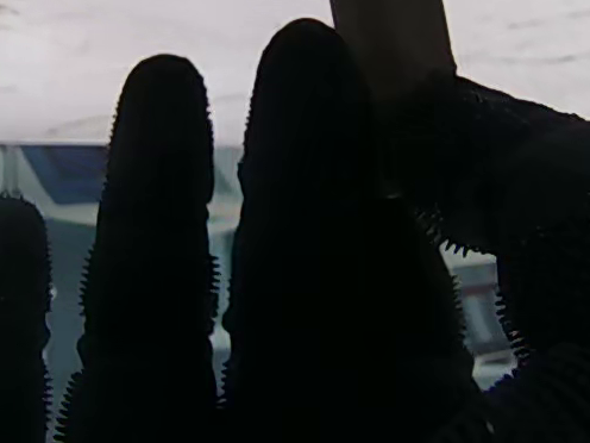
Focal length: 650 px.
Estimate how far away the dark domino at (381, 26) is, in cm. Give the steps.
Physical size ≈ 1.9 cm
Opposite edges: (340, 35), (445, 14)
Size in pixels = √((445 − 340)² + (35 − 14)²) = 107 px
Distance from the camera = focal length × physical size ÷ size in pixels = 650 × 1.9 ÷ 107 = 11.5 cm
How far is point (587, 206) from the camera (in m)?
0.066
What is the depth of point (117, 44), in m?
0.215
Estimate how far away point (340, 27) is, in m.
0.112
